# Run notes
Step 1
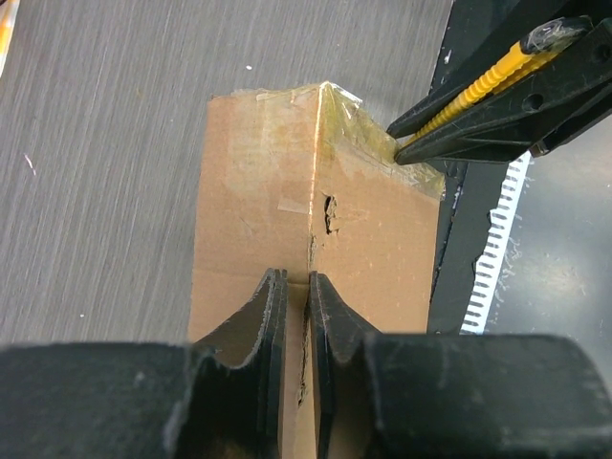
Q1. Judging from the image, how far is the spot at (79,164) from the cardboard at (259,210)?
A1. About 30.9cm

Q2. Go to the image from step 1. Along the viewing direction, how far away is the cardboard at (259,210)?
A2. About 15.7cm

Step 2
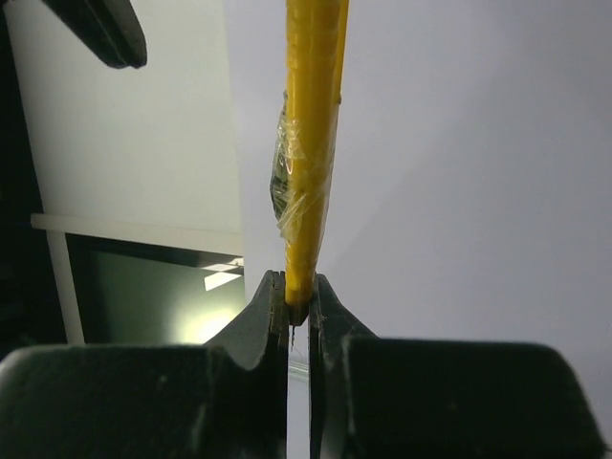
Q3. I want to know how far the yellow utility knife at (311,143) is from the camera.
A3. About 7.8cm

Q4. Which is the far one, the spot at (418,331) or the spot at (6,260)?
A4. The spot at (6,260)

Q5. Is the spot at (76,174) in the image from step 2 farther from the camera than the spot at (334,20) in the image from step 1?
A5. Yes

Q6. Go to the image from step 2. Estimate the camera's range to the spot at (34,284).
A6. About 237.2cm

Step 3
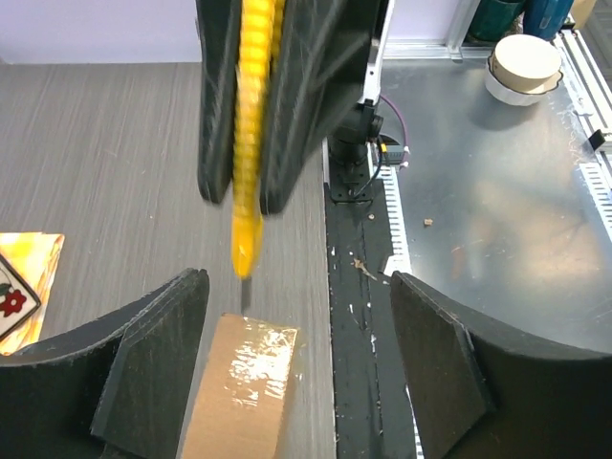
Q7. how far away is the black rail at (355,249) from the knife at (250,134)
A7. About 50.2cm

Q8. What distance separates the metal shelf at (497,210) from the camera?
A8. About 63.3cm

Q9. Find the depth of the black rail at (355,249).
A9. About 60.2cm

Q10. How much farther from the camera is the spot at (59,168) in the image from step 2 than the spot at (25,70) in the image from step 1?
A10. 157.1cm

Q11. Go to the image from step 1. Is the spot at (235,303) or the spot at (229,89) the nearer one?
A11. The spot at (235,303)

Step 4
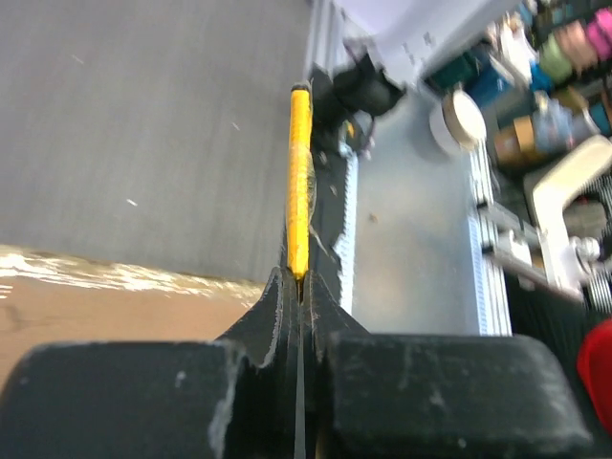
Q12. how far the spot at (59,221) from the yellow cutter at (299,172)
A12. About 29.2cm

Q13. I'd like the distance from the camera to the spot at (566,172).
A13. About 212.5cm

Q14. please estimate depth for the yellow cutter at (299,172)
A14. About 17.4cm

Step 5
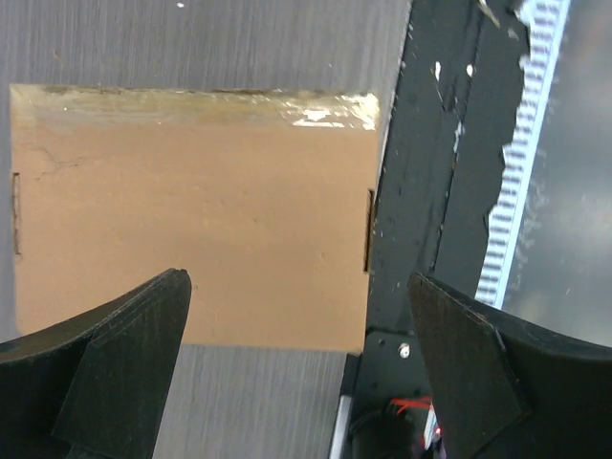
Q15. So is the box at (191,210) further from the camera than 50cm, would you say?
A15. No

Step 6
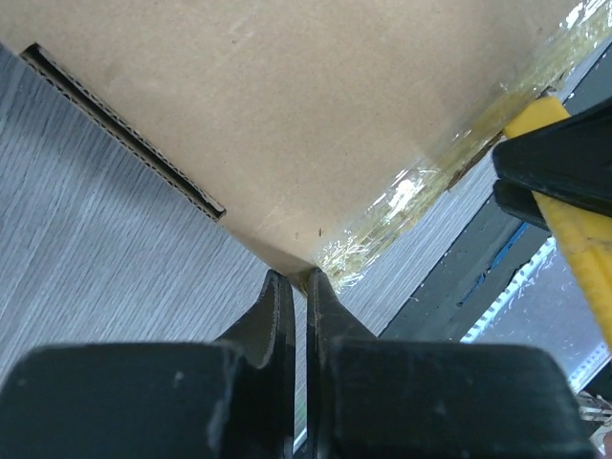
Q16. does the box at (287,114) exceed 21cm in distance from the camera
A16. No

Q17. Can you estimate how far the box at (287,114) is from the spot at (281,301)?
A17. About 5.2cm

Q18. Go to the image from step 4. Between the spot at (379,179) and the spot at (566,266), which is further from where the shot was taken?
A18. The spot at (566,266)

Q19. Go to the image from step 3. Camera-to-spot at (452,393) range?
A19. About 8.7cm

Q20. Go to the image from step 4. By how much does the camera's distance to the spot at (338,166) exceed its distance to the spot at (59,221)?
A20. About 26.3cm

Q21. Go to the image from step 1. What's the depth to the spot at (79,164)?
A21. About 37.6cm

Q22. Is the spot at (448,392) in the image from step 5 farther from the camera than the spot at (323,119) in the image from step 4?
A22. No

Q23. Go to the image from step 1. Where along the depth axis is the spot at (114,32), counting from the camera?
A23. About 37.6cm

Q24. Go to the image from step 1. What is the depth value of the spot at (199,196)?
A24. About 17.6cm

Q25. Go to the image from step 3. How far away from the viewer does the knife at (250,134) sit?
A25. About 11.2cm

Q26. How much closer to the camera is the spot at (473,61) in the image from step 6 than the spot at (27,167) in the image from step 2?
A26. 197.6cm

